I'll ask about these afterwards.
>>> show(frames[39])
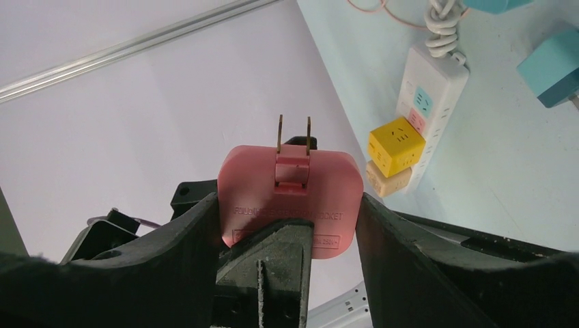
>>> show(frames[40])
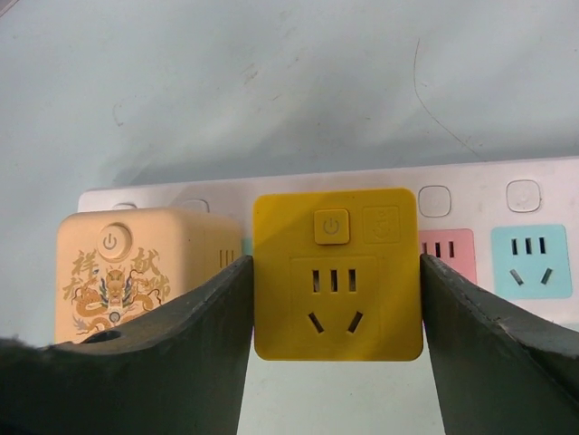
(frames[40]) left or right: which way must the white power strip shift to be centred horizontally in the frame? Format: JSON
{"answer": "left"}
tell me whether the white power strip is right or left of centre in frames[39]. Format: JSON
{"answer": "right"}
